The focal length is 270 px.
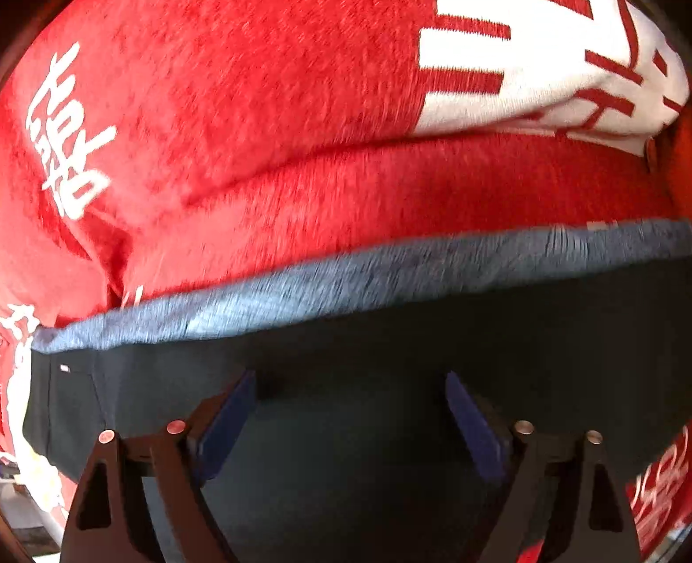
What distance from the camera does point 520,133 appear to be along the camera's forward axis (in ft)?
0.516

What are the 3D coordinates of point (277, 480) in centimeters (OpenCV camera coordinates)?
(-3.4, 9.7, 10.4)

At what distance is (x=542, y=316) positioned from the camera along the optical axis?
11.4 cm

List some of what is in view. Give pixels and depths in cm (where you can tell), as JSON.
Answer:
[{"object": "red blanket", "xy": [259, 106]}, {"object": "lighter blue-grey band", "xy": [303, 291]}, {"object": "dark navy pants", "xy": [390, 331], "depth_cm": 12.7}]

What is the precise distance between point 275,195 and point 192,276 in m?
0.078

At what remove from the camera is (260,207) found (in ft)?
0.546

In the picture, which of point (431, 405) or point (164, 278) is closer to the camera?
point (431, 405)

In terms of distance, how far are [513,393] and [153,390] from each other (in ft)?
0.685

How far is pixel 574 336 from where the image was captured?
4.13 inches

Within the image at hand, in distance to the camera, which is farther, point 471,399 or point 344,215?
point 344,215

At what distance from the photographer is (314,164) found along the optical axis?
163 millimetres

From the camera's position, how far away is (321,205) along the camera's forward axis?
16.0 centimetres

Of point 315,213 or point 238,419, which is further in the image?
point 315,213

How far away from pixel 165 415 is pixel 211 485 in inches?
2.07

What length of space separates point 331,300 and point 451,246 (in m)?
0.069

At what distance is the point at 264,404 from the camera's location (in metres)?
0.121

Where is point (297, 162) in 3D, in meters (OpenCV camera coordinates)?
(-0.031, -0.077, 0.161)

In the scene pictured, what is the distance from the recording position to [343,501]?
0.313 feet
